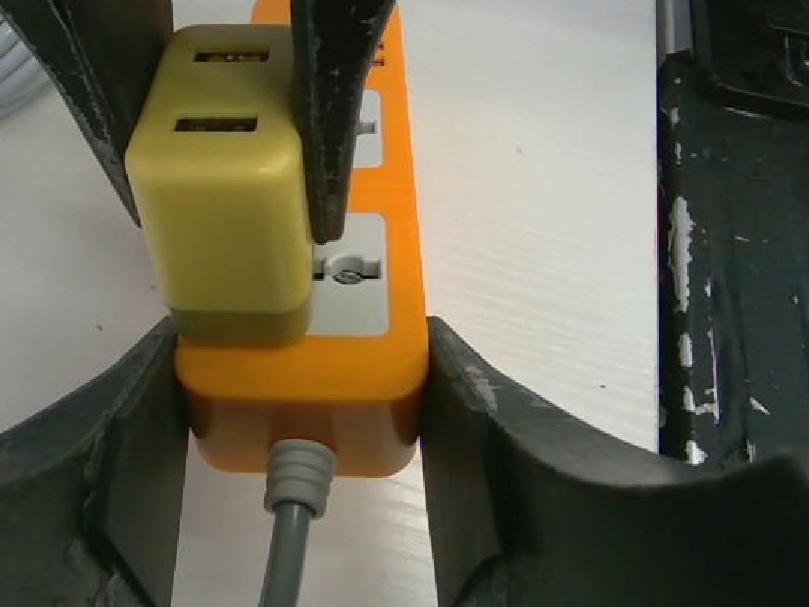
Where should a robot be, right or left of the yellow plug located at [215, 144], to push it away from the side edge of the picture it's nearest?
left
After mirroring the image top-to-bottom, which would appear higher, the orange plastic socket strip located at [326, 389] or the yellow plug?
the orange plastic socket strip
